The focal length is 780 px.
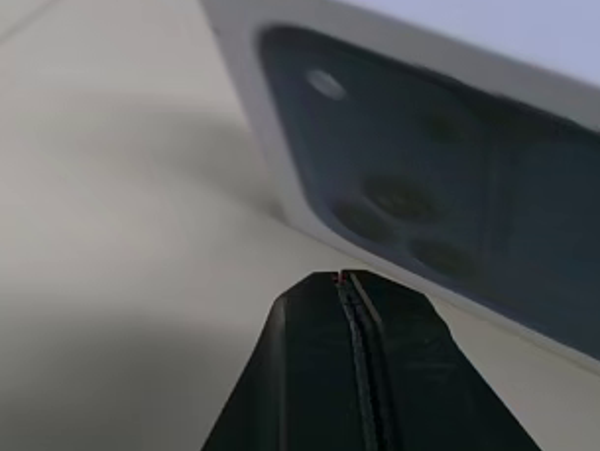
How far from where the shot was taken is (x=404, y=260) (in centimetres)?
15.9

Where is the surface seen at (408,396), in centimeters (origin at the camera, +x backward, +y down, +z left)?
(-6.8, 1.5, -0.9)

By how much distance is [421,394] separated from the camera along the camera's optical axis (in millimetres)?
69

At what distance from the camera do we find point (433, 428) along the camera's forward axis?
0.066 m

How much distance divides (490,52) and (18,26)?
0.643ft

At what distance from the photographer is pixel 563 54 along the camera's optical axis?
95 mm

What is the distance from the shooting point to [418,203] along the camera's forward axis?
13.7cm

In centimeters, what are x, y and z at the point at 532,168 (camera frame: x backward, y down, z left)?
(-11.1, -0.8, -3.3)

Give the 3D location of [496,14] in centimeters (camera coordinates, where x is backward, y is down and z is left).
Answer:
(-10.0, -2.7, -2.5)

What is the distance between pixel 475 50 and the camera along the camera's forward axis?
0.326 ft

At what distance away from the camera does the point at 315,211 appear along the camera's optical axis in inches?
6.51

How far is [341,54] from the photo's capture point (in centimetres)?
11.5

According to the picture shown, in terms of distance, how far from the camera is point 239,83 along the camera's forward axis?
0.458 ft
